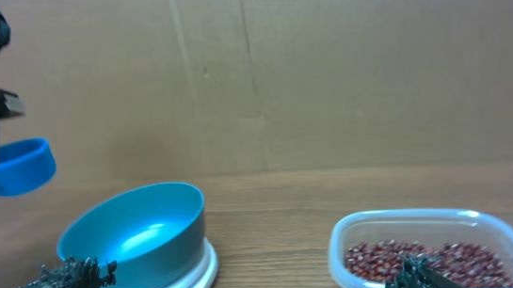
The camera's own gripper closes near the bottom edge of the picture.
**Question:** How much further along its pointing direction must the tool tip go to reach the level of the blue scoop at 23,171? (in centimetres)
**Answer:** It's 26.0 cm.

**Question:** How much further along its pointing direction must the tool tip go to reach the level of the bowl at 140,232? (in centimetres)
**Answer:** It's 28.0 cm.

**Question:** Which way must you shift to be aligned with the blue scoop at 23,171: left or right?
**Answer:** Hmm, left.

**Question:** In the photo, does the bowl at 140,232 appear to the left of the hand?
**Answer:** yes

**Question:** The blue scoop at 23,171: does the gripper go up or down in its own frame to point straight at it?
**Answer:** You'd move down.

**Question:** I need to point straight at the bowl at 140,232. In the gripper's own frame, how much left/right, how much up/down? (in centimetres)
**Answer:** You'd move 15.6 cm left and 19.2 cm down.

